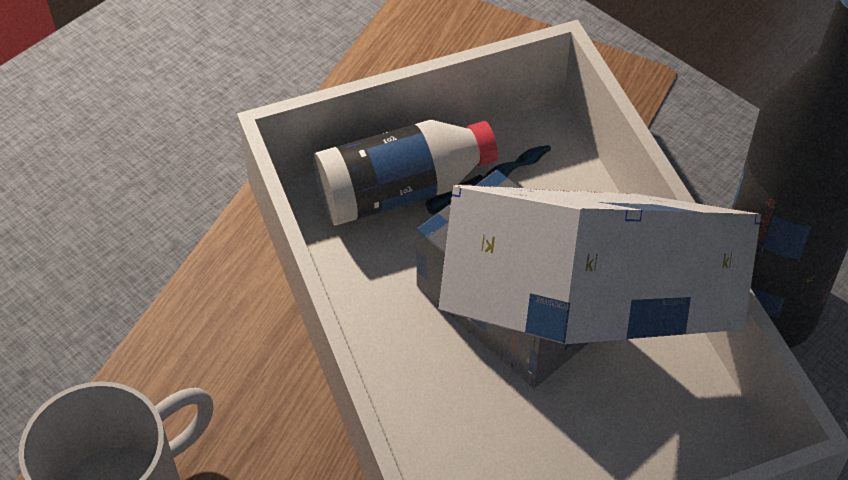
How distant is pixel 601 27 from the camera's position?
1108mm

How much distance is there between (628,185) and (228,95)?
320mm

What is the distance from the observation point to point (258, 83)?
1072 mm

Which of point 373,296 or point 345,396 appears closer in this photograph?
point 345,396

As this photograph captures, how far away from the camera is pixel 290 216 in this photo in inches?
35.18

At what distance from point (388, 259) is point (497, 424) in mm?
151

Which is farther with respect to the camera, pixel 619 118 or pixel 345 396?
pixel 619 118

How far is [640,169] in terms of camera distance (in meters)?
0.947

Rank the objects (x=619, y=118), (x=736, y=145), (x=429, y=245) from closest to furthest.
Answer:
1. (x=429, y=245)
2. (x=619, y=118)
3. (x=736, y=145)

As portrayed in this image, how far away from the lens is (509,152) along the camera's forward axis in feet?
3.350

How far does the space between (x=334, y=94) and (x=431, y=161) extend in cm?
8.4

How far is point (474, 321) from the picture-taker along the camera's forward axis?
90.7 centimetres

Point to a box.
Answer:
(596,263)

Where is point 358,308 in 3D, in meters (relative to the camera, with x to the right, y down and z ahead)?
(-0.045, 0.047, 0.936)

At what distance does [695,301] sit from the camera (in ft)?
2.546

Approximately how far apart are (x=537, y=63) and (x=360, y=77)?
14.8 centimetres

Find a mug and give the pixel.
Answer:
[108,434]

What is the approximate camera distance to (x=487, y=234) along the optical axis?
0.732m

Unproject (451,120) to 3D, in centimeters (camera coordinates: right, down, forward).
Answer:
(2.1, -9.0, 102.4)
